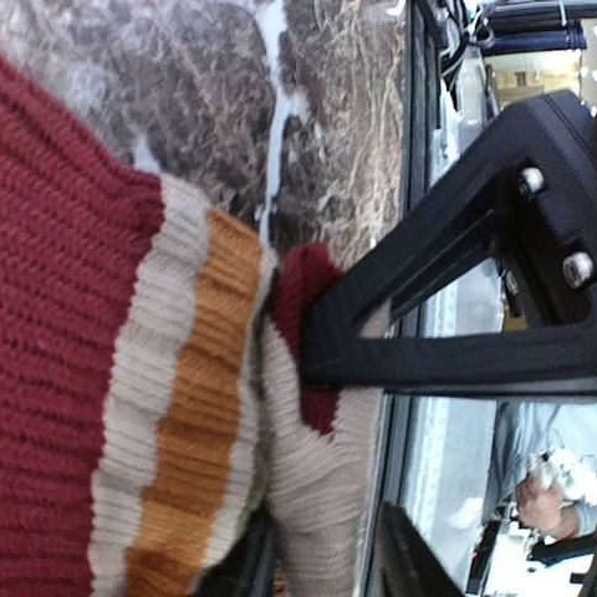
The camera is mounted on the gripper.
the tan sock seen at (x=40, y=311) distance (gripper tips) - 8 centimetres
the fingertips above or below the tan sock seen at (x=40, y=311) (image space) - below
